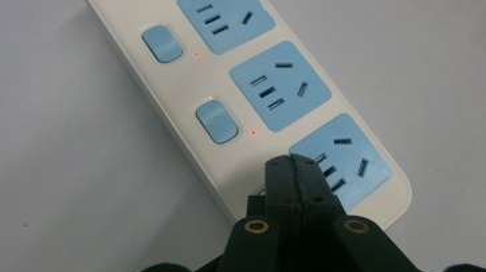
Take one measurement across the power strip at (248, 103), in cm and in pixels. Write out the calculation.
Real span ≈ 7.1 cm
Endpoints: (186, 153), (310, 55)
Apparent span = √((310 − 186)² + (153 − 55)²) = 158 px
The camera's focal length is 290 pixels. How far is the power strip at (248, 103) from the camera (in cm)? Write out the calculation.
Distance = focal length × real span ÷ apparent span = 290 × 7.1 ÷ 158 = 13.0 cm
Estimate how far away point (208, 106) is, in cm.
12.0
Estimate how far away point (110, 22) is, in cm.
12.6
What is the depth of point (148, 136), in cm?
14.0
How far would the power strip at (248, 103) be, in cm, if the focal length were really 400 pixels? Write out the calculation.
Distance = focal length × real span ÷ apparent span = 400 × 7.1 ÷ 158 = 18.0 cm
